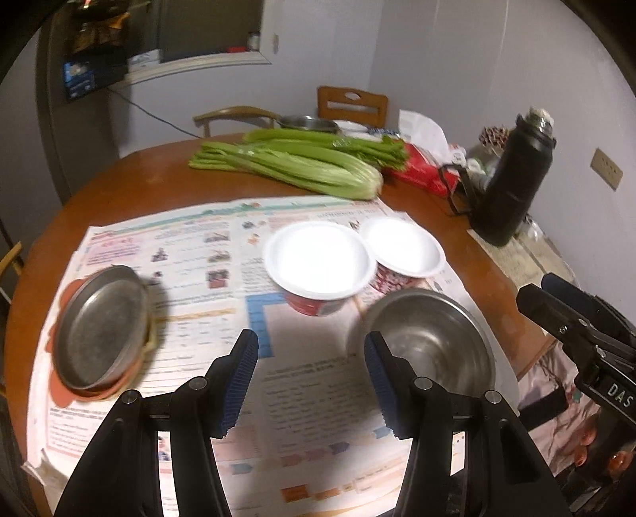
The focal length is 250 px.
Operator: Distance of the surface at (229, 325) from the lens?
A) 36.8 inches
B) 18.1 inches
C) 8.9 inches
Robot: C
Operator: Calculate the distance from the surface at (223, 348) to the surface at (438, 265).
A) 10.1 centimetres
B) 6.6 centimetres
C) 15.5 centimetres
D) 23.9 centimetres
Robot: D
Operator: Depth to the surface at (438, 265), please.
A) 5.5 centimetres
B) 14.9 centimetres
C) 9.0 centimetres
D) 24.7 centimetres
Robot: D
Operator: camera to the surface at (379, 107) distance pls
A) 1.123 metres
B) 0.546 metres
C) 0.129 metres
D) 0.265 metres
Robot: A
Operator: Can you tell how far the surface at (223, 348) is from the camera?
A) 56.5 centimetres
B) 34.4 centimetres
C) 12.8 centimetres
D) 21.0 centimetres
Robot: D
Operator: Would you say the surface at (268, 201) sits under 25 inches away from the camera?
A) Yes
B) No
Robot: A
